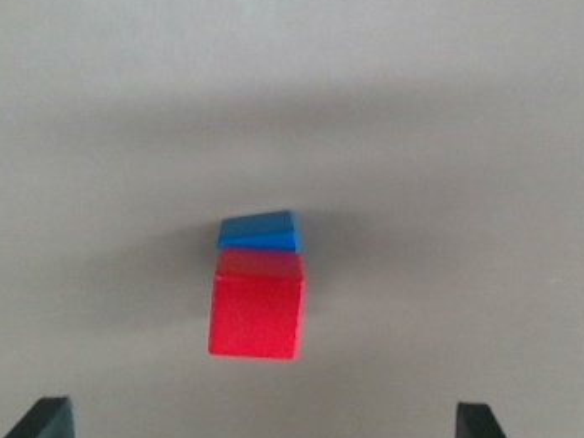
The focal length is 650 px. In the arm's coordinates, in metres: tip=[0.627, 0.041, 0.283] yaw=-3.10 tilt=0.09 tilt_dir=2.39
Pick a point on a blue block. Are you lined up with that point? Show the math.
Blue block: pixel (269, 230)
Spot straight below the gripper: (265, 191)
Error right in the picture ≈ 0.002 m
Error up in the picture ≈ -0.018 m
Picture right, in the arm's axes = (cos(yaw), sin(yaw)) = (cos(-3.10), sin(-3.10)) = (-0.999, -0.042)
Picture up, in the arm's axes = (-sin(yaw), cos(yaw)) = (0.042, -0.999)
Move = error right × picture right + error up × picture up = 0.002 × (-0.999, -0.042) + (-0.018) × (0.042, -0.999) = (-0.003, 0.018) m
New position = tip + move = (0.627, 0.041) + (-0.003, 0.018) = (0.624, 0.059) m
Length of the move = √((-0.003)² + 0.018²) = 0.018 m
Lined up (within 0.02 m)? 0.018 < 0.02, so yes
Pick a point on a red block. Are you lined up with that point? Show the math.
Red block: pixel (259, 286)
Spot straight below the gripper: (265, 191)
Error right in the picture ≈ -0.004 m
Error up in the picture ≈ -0.033 m
Picture right, in the arm's axes = (cos(yaw), sin(yaw)) = (cos(-3.10), sin(-3.10)) = (-0.999, -0.042)
Picture up, in the arm's axes = (-sin(yaw), cos(yaw)) = (0.042, -0.999)
Move = error right × picture right + error up × picture up = -0.004 × (-0.999, -0.042) + (-0.033) × (0.042, -0.999) = (0.003, 0.033) m
New position = tip + move = (0.627, 0.041) + (0.003, 0.033) = (0.630, 0.074) m
Length of the move = √(0.003² + 0.033²) = 0.033 m
Lined up (within 0.02 m)? 0.033 ≥ 0.02, so no
